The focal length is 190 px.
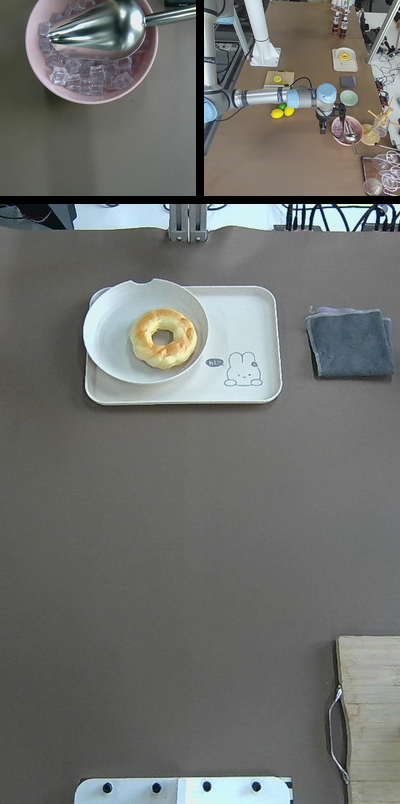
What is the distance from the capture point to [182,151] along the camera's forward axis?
363 mm

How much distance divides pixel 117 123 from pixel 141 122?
0.048m

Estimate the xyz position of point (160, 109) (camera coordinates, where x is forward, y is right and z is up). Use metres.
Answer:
(0.369, 0.123, -0.022)

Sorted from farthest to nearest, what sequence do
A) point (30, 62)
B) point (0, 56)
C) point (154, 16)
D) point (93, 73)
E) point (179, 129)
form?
1. point (0, 56)
2. point (179, 129)
3. point (93, 73)
4. point (30, 62)
5. point (154, 16)

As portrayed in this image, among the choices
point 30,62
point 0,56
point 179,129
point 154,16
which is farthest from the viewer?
point 0,56

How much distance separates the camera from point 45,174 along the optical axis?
1.240 feet

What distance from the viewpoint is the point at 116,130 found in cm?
37.3

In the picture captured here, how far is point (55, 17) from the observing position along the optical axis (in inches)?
12.69

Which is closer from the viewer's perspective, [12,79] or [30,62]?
[30,62]

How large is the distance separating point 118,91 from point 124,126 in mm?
93

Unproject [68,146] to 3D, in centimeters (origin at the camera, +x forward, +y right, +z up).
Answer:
(37.7, -5.8, -9.7)

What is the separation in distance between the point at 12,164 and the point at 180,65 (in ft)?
1.274

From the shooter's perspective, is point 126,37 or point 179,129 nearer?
point 126,37

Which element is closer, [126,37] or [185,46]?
[126,37]

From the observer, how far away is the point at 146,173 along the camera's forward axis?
0.366m

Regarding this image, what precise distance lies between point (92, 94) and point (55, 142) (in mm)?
131

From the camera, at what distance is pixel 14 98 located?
1.268 ft

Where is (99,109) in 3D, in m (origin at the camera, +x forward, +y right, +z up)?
(0.376, 0.002, -0.022)

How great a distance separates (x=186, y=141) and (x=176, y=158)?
3.8 cm

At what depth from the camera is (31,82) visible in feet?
1.265

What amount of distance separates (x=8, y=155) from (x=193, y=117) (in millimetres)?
375

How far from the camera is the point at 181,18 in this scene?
0.830 ft

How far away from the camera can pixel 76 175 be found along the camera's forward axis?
0.374 m
